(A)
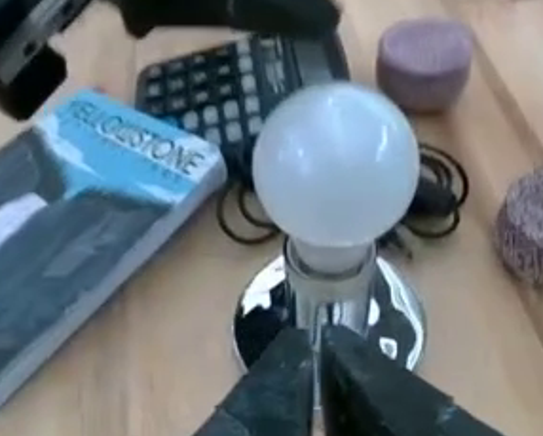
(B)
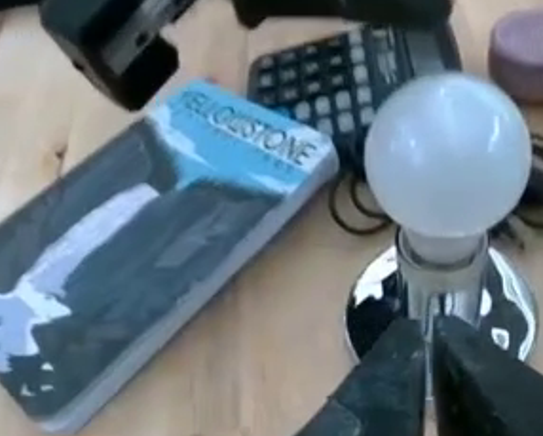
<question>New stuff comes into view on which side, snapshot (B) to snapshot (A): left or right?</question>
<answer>Right</answer>
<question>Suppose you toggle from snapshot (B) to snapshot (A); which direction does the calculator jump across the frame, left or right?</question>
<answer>Left</answer>
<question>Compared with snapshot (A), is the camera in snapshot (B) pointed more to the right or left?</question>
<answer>Left</answer>
